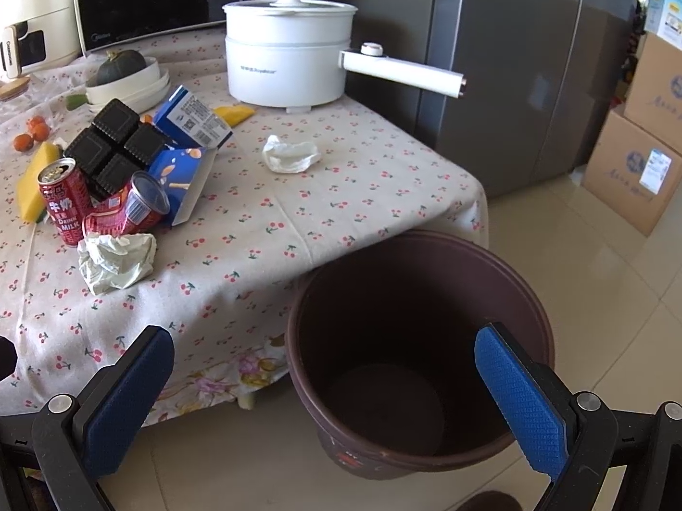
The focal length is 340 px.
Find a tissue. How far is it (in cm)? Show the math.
Location: (287, 158)
Endpoints: (262, 151), (316, 161)
Size in the image = sqrt((316 - 262)^2 + (161 - 151)^2) = 55 px
True size ≈ 6.7 cm
Distance = focal length * true size / size in the image = 340 * 6.7 / 55 = 41.4 cm
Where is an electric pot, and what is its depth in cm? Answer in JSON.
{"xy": [290, 56], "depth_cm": 50.6}
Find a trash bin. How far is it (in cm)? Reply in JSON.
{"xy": [383, 325], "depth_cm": 46.2}
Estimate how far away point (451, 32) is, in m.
0.512
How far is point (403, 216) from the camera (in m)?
0.355
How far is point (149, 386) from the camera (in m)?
0.083
